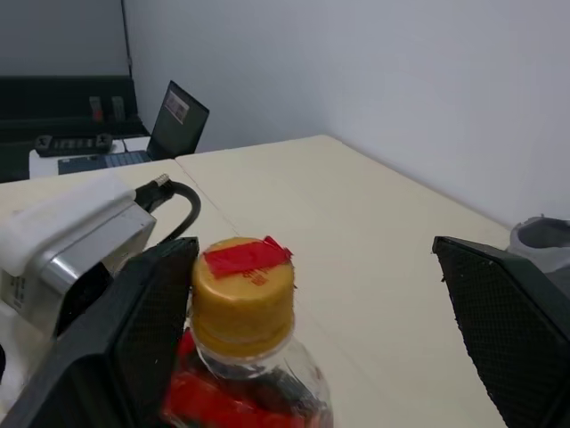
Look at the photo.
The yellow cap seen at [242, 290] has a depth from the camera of 0.085 metres.
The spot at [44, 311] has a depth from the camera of 0.112 metres.
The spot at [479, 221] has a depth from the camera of 0.560 metres.
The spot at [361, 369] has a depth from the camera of 0.312 metres.
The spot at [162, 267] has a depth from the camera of 0.075 metres.
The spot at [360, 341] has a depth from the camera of 0.339 metres.
